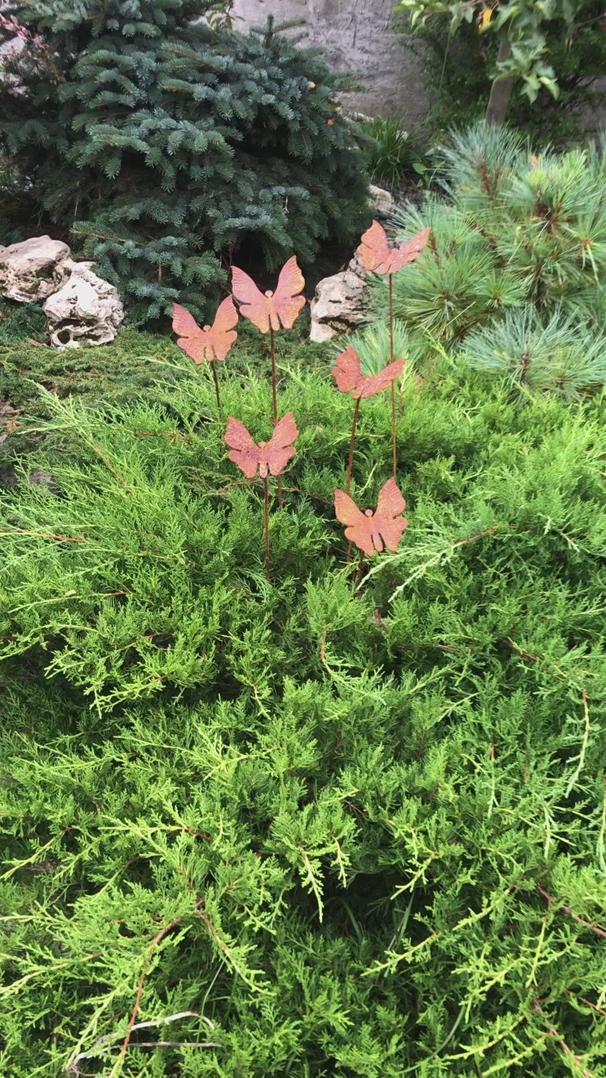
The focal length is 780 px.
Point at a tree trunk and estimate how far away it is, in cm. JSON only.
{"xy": [499, 91], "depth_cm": 224.7}
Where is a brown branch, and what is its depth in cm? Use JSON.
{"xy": [140, 985], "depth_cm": 74.8}
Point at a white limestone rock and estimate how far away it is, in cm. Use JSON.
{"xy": [83, 309], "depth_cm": 175.5}
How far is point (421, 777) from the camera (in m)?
0.848
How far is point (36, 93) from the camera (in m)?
1.909
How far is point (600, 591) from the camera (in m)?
1.004
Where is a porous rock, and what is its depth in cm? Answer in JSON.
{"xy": [339, 303], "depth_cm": 190.2}
